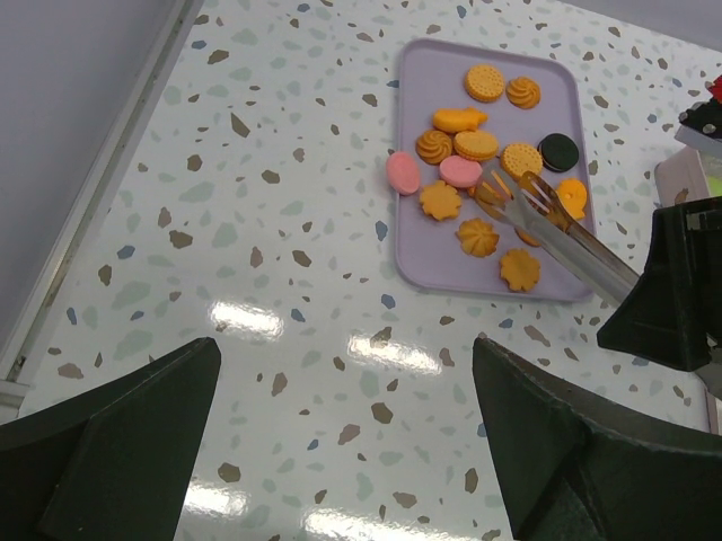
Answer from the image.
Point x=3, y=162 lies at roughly 346 millimetres from the camera.
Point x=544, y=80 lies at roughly 538 millimetres from the camera.
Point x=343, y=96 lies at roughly 485 millimetres from the camera.
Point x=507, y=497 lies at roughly 114 millimetres from the camera.
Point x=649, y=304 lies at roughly 288 millimetres from the camera.
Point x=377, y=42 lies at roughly 516 millimetres from the camera.
